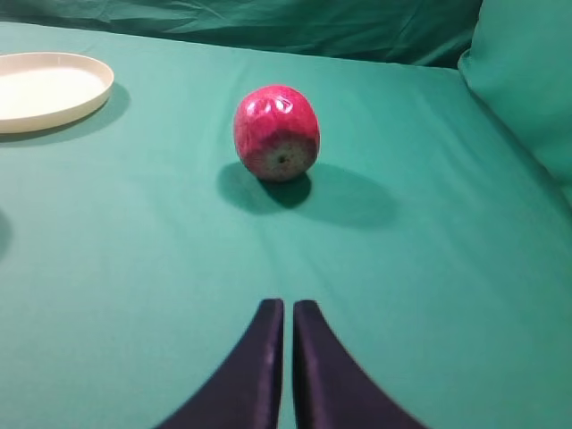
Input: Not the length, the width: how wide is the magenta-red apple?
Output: 72 mm
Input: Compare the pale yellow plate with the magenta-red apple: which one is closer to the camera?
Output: the magenta-red apple
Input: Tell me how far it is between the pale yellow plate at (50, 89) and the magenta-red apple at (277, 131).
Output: 319 mm
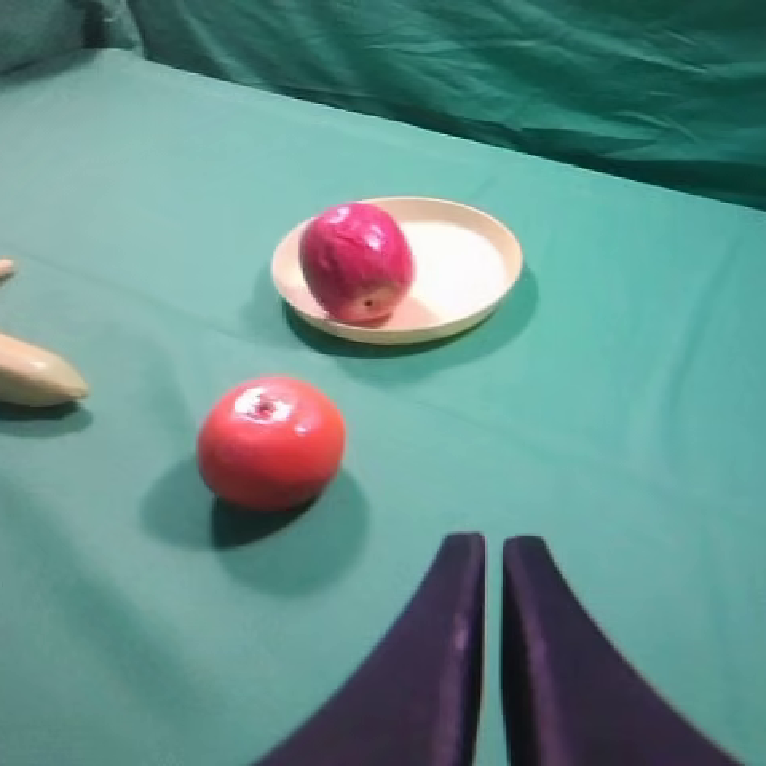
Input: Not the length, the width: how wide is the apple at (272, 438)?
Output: 71 mm
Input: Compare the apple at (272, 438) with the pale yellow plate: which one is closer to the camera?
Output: the apple
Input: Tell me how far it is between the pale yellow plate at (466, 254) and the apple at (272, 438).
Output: 278 mm
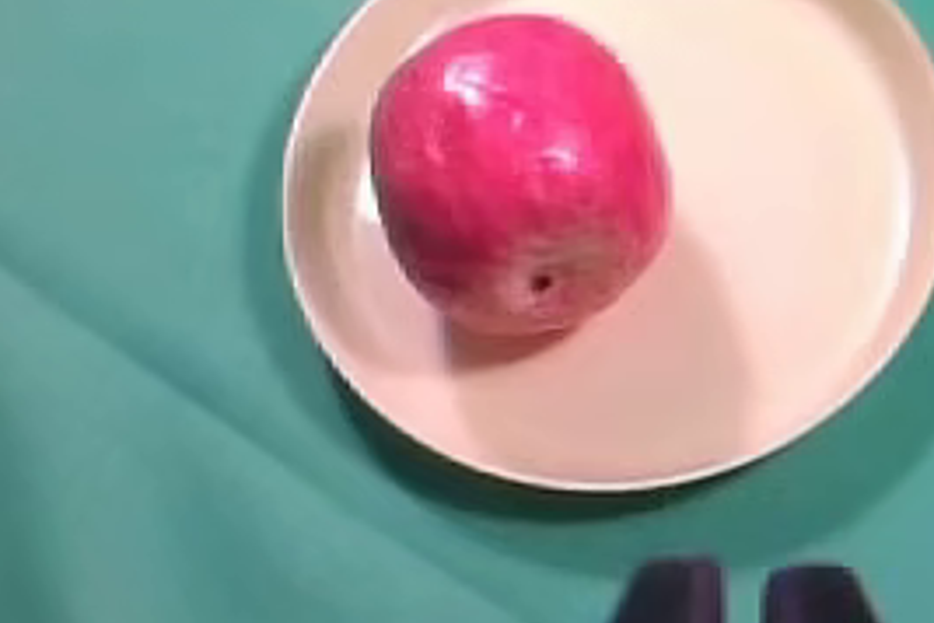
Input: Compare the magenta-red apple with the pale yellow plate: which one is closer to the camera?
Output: the magenta-red apple
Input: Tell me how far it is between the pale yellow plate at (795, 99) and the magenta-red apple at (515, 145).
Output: 114 mm
